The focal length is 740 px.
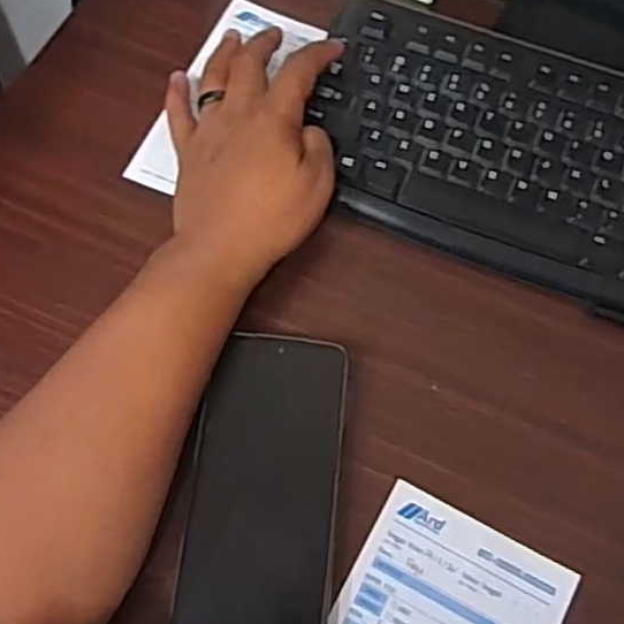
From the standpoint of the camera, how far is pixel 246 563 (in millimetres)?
380

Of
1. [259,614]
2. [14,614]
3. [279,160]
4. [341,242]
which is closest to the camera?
[14,614]

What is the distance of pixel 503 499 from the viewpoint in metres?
0.403

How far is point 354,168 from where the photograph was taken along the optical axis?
0.463 metres

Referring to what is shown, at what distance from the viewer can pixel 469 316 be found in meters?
0.446

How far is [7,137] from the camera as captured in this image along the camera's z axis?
1.581ft

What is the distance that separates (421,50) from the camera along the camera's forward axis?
48.9cm

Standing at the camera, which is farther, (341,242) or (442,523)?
(341,242)

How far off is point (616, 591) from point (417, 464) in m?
0.120

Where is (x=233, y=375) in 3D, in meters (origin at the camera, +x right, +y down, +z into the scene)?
(-0.044, 0.037, 0.416)

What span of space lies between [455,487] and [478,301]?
0.114 m

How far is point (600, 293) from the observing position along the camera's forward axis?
441 mm

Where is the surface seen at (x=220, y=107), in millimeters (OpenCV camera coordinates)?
(-54, -119, 442)

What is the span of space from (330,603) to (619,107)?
0.348m

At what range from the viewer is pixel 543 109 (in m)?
0.472

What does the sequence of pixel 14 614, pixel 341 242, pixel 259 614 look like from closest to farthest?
pixel 14 614 < pixel 259 614 < pixel 341 242

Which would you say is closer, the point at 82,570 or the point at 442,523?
the point at 82,570

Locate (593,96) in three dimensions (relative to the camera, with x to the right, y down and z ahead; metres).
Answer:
(0.180, -0.137, 0.474)

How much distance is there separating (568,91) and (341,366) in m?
0.235

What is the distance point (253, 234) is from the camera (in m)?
0.402

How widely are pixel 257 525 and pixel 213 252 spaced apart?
145 mm

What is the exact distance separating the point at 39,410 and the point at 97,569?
7.7 centimetres
